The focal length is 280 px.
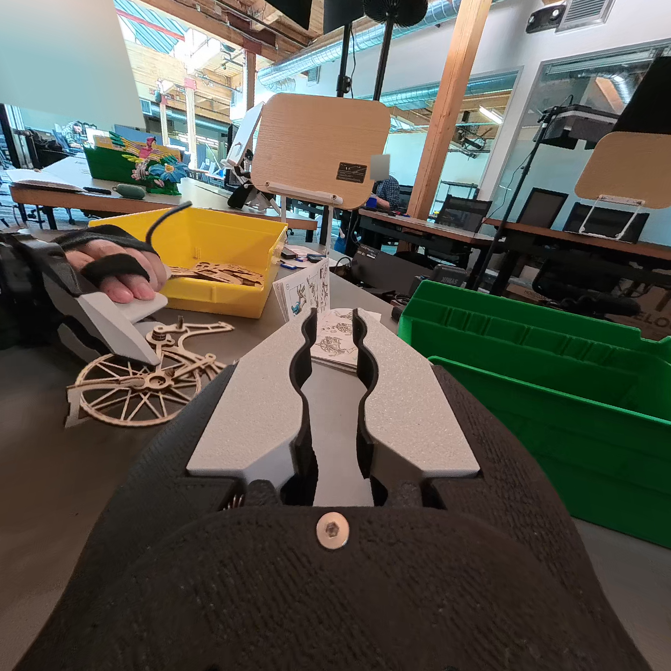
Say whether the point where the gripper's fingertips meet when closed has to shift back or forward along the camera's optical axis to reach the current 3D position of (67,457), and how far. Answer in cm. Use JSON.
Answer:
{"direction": "forward", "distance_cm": 3.1}

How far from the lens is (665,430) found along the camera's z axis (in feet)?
0.508

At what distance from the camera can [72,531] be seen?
0.150m

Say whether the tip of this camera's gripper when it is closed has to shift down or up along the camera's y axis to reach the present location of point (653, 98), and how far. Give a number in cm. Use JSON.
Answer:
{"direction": "up", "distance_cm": 80.5}

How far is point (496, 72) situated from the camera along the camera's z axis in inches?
128.40

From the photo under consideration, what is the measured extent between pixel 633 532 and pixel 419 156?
222.85 inches

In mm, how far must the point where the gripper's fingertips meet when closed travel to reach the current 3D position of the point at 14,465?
220

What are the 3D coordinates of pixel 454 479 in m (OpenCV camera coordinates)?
(0.026, 0.032, 0.062)

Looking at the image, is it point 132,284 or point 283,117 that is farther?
point 283,117

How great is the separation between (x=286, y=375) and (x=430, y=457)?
4.8cm

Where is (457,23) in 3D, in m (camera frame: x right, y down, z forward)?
(1.018, -2.607, 2.353)

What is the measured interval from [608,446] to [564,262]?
162.3 centimetres

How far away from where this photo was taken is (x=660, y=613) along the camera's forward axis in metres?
0.162

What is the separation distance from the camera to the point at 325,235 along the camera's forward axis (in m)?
1.016

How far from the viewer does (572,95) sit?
2.968 m

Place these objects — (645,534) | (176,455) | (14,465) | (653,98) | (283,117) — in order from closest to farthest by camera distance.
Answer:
(176,455)
(14,465)
(645,534)
(283,117)
(653,98)

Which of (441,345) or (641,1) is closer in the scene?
(441,345)

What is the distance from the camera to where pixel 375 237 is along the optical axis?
8.593ft

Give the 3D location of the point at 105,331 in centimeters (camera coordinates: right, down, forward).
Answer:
(-15.2, -0.2, 18.5)

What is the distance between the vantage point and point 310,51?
4460 millimetres

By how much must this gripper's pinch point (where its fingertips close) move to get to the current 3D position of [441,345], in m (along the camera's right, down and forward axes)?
(0.140, 0.027, 0.220)

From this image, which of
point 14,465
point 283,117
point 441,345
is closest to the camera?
point 14,465

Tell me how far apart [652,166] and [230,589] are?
5.724 feet

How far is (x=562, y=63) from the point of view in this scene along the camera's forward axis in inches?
112.65

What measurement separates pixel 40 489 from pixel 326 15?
3.855ft

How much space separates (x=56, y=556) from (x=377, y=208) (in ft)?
9.508

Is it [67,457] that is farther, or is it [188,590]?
[67,457]
